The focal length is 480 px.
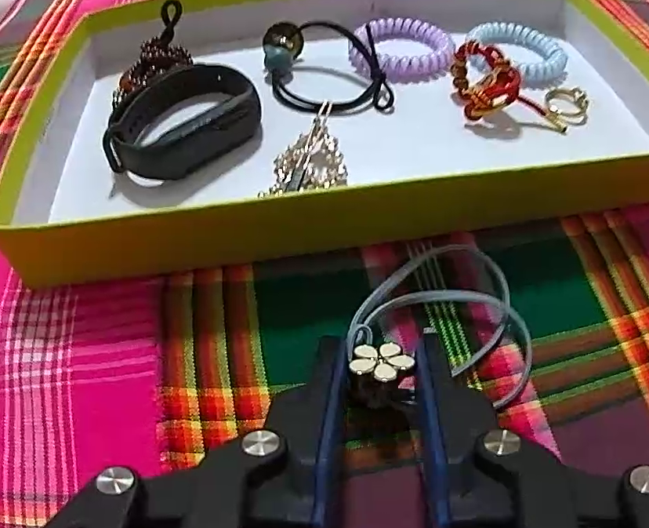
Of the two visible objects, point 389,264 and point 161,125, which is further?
point 161,125

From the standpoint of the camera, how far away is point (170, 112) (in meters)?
0.200

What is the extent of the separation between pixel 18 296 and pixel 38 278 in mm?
15

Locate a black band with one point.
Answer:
(186, 133)

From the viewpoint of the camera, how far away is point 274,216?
0.449ft

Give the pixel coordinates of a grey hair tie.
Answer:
[449, 306]

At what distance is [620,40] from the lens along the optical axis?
0.195 metres

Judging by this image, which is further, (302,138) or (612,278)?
(302,138)

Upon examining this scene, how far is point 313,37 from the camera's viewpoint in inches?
9.15

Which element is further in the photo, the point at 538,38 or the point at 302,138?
the point at 538,38

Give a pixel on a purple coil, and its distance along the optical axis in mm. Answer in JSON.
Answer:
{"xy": [402, 51], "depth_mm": 225}

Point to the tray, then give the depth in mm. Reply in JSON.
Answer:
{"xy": [355, 227], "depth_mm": 149}

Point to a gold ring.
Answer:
[567,102]

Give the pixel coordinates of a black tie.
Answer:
(324, 78)

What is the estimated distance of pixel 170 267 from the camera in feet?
0.501

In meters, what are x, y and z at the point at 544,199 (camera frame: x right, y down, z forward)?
(0.074, -0.021, 0.151)

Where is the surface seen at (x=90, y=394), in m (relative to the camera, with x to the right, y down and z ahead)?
(-0.072, 0.041, 0.133)

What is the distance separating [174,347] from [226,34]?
0.561 feet

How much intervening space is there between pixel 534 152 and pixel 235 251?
12.7cm

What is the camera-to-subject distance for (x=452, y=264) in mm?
156

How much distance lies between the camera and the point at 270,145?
18.6 cm

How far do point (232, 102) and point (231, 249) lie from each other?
2.44 inches

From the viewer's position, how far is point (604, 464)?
0.115 metres
